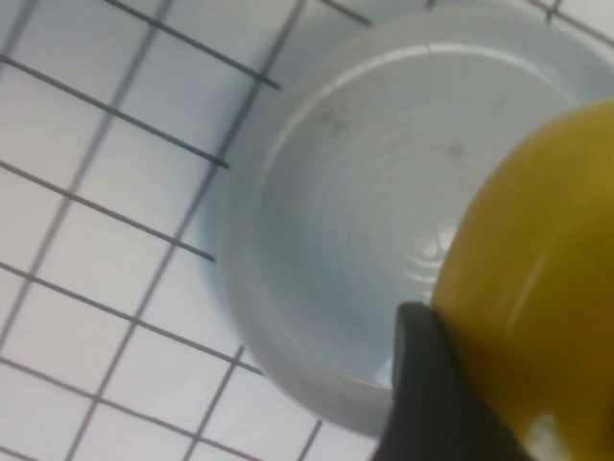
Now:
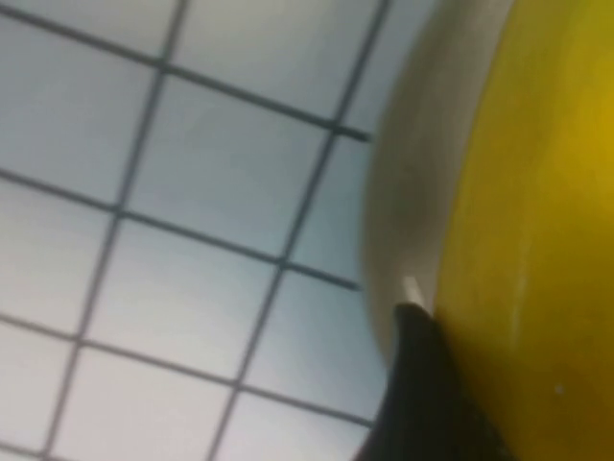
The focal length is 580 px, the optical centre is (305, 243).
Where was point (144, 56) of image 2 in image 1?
[109, 109]
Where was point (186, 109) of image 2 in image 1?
[132, 145]
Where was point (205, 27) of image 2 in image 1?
[151, 98]
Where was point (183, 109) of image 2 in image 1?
[130, 145]
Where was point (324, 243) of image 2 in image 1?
[212, 242]
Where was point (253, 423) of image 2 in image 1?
[151, 358]
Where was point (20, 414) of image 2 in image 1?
out of view
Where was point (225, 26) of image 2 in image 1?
[164, 99]
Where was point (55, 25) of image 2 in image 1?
[55, 83]
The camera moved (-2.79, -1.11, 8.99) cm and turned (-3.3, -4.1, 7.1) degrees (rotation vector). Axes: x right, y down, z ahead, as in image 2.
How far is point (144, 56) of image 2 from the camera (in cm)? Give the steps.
In image 1: (109, 109)
Lens distortion: small
With the camera's turn undone = (109, 109) rotated by (3.3, 4.1, -7.1) degrees = (135, 99)
Parallax in y = 99 - 56 = 43 px
Pixels from centre = 99 - 243 = -144 px
Depth = (focal length * move down - pixels from centre * move ahead) / parallax = (580 * (-1.11) - (-144) * 8.99) / 43 = (-643.8 - (-1294.56)) / 43 = 650.76 / 43 = 15.1 cm
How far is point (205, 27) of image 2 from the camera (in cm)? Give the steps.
In image 1: (151, 98)
Lens distortion: small
With the camera's turn undone = (151, 98) rotated by (3.3, 4.1, -7.1) degrees = (174, 83)
Parallax in y = 83 - 27 = 56 px
Pixels from centre = 83 - 243 = -160 px
Depth = (focal length * move down - pixels from centre * move ahead) / parallax = (580 * (-1.11) - (-160) * 8.99) / 56 = (-643.8 - (-1438.4)) / 56 = 794.6 / 56 = 14.2 cm
